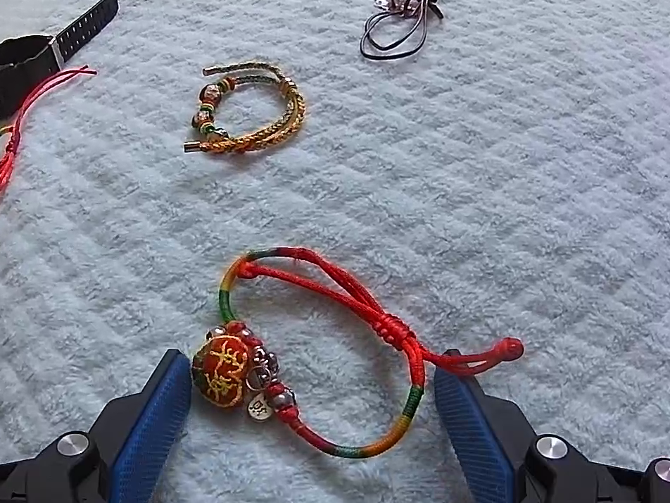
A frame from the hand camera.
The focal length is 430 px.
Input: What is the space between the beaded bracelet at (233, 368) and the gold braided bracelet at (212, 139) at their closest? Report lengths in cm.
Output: roughly 4.8 cm
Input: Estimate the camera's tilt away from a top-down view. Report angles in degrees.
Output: roughly 32°
